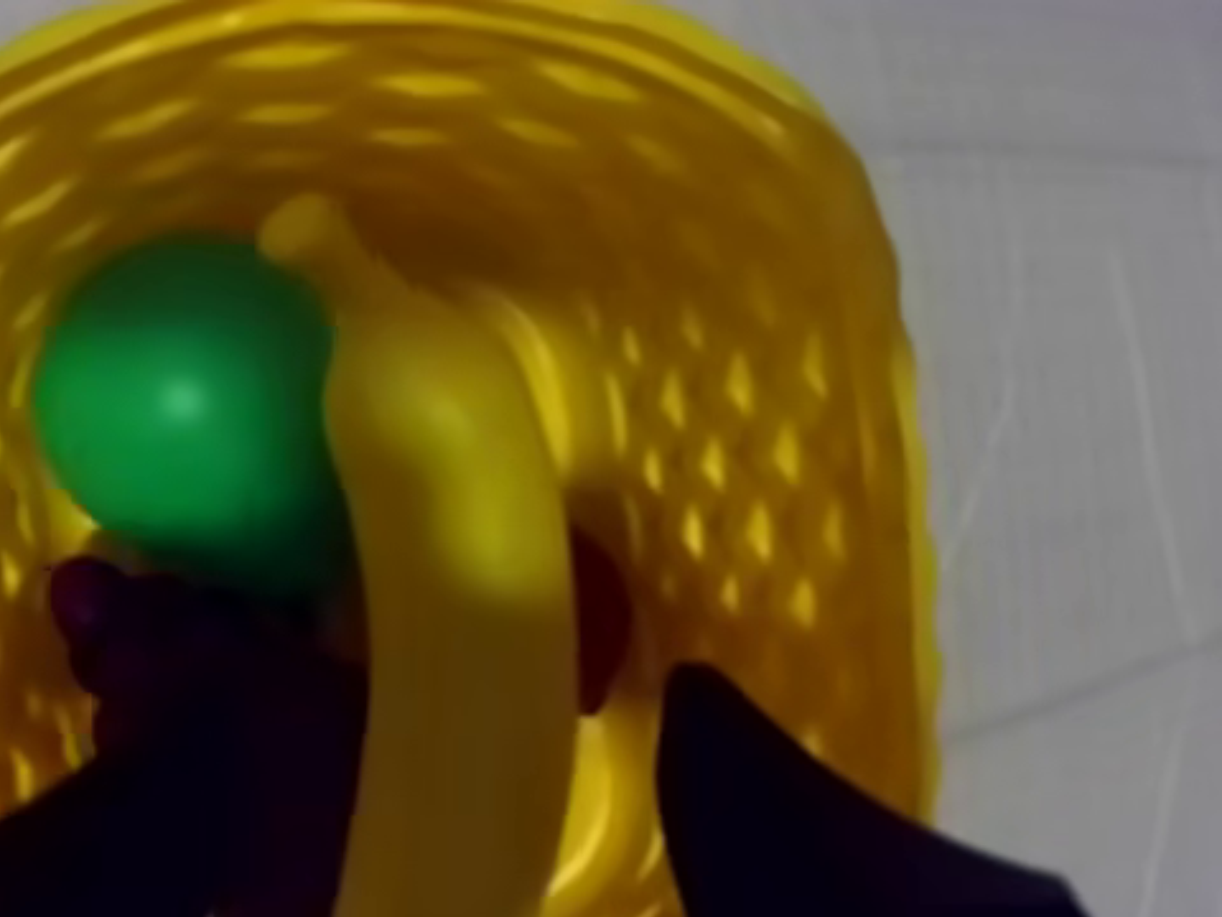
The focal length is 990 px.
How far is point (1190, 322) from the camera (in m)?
0.273
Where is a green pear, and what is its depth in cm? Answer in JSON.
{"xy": [184, 408], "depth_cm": 16.4}
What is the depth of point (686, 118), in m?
0.155
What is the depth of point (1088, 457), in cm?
26.5
